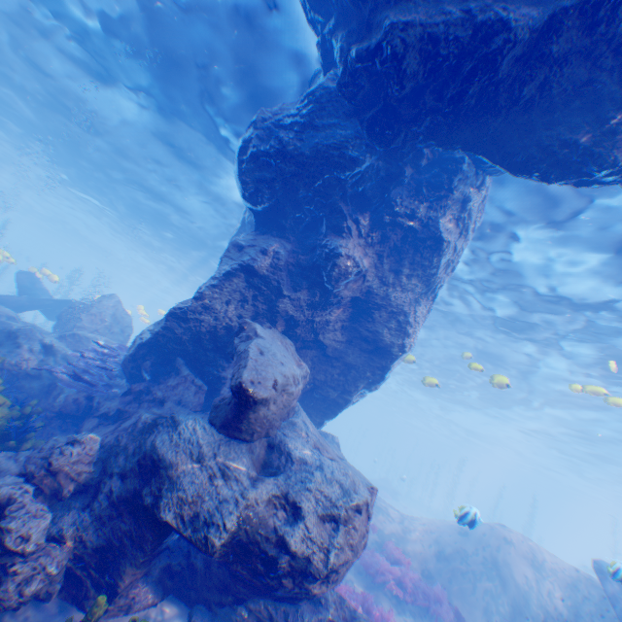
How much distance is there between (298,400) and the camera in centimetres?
1056

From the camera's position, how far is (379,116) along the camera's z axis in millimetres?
6438

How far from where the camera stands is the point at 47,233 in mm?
55688

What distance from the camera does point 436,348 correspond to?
24.2 meters

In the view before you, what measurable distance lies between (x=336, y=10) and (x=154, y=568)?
1118 cm

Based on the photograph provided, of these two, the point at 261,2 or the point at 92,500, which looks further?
the point at 261,2

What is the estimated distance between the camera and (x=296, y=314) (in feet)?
27.2

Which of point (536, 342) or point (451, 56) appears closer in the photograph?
point (451, 56)

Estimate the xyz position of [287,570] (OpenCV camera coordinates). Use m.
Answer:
(-0.35, 3.83, 4.59)

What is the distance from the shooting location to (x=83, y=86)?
47.3 ft

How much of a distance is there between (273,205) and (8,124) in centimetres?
2637

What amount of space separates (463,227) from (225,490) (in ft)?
28.3

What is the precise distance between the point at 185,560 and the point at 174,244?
28.3 metres

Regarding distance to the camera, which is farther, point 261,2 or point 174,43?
point 174,43

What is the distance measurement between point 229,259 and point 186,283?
3748cm

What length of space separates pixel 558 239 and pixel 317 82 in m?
9.41

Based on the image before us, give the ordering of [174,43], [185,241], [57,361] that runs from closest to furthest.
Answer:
1. [57,361]
2. [174,43]
3. [185,241]

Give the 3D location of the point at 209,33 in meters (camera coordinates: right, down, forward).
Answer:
(-3.10, -8.47, 9.49)

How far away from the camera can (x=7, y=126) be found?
22.0 m

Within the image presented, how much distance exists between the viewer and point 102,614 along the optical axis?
13.7 ft

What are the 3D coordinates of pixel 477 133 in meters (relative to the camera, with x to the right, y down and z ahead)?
(3.18, -3.38, 5.93)

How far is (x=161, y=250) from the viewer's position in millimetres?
33062

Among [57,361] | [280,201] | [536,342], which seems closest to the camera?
[280,201]
